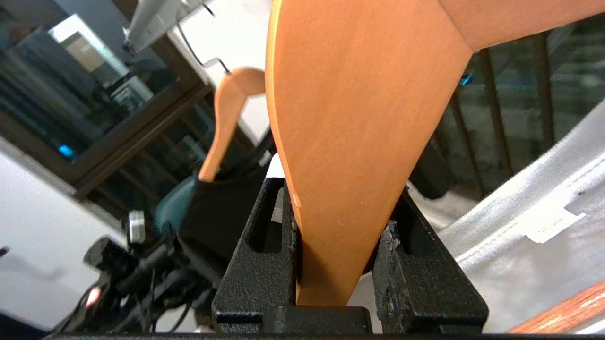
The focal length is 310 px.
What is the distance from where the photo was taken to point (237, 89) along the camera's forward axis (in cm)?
41.9

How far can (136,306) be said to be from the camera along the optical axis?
581 mm

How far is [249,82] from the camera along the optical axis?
41.8 cm

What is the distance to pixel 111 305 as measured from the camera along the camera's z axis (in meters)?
0.566

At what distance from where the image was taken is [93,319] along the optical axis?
1.806ft

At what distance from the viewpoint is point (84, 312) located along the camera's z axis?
1.811 feet

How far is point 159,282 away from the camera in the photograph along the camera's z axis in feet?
1.921
